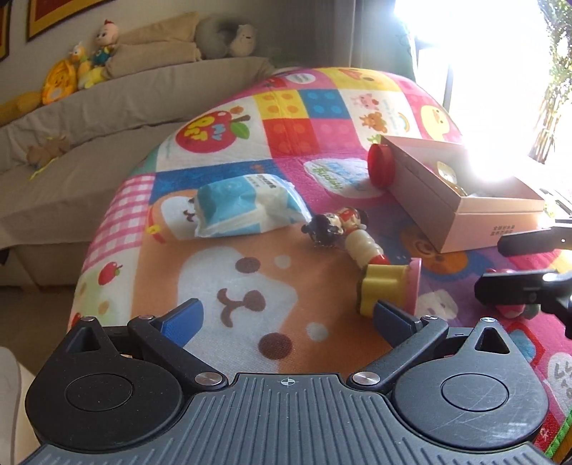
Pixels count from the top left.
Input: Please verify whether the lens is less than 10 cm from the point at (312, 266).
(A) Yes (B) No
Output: B
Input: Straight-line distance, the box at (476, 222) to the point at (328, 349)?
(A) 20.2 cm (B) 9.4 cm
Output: A
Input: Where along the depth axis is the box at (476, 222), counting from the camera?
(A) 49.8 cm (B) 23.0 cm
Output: B
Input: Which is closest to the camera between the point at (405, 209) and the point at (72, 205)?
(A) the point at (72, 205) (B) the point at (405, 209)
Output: B
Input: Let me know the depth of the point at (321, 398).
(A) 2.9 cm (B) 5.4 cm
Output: B
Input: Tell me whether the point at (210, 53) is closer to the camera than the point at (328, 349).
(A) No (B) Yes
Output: A
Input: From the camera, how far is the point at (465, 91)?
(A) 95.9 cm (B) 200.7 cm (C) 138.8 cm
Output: B
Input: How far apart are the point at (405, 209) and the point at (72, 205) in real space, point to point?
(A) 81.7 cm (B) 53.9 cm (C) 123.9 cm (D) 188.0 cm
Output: A
